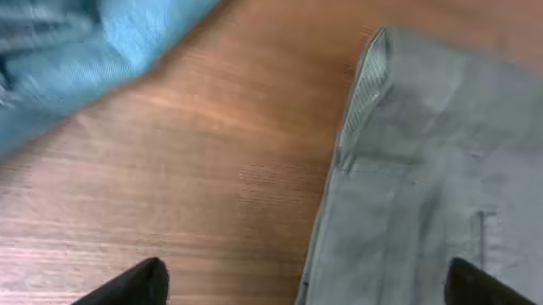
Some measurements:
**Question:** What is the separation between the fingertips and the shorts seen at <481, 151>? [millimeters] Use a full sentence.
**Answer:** The distance from the fingertips to the shorts seen at <481, 151> is 179mm.

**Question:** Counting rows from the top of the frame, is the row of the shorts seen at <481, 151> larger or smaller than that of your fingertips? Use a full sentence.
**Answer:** The row number is smaller for the shorts seen at <481, 151>.

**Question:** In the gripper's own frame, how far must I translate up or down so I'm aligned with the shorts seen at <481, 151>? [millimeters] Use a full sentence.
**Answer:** The up/down offset of the shorts seen at <481, 151> from the tool axis, in the gripper's own frame, is 28mm down.

